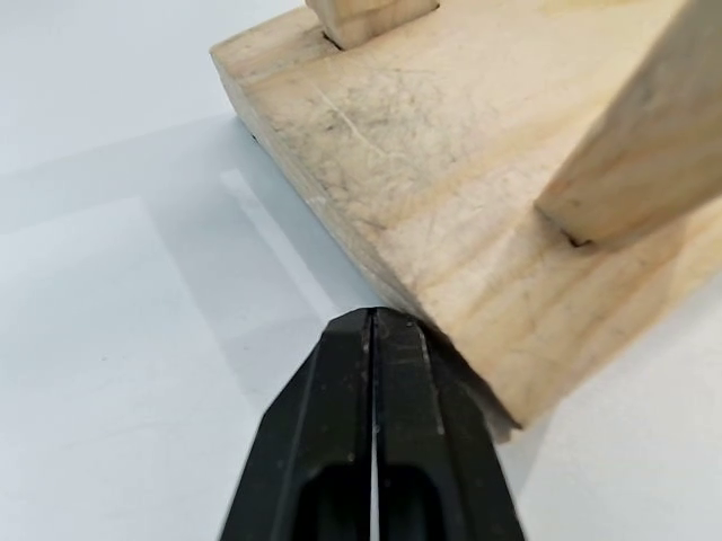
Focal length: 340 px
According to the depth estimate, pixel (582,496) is 8.4 cm from the camera.
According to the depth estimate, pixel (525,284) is 8.2 cm from the camera.
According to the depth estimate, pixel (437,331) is 7.5 cm from the camera.
